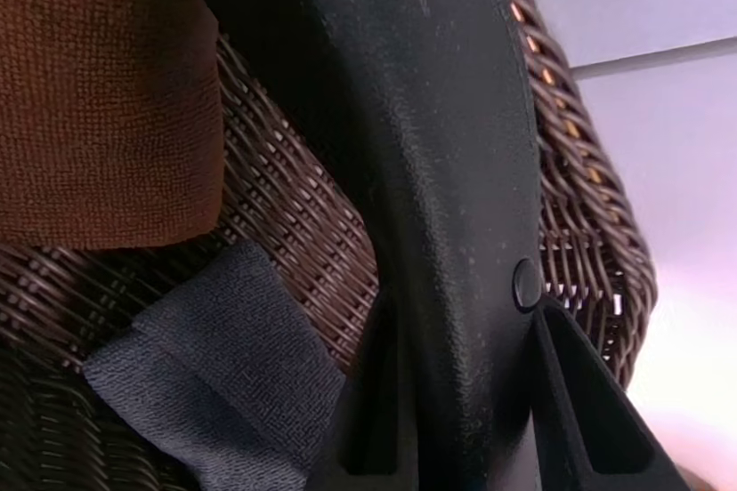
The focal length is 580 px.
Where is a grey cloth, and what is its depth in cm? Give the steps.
Location: (220, 378)
Opposite edges: (179, 459), (309, 324)
Span in pixels = sqrt((309 - 179)^2 + (459 - 324)^2) = 187 px
Real span ≈ 5.6 cm
Distance from the camera = focal length * real span / span in pixels = 580 * 5.6 / 187 = 17.4 cm
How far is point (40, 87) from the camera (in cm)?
10.9
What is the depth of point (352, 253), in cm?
24.8
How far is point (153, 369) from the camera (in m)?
0.160
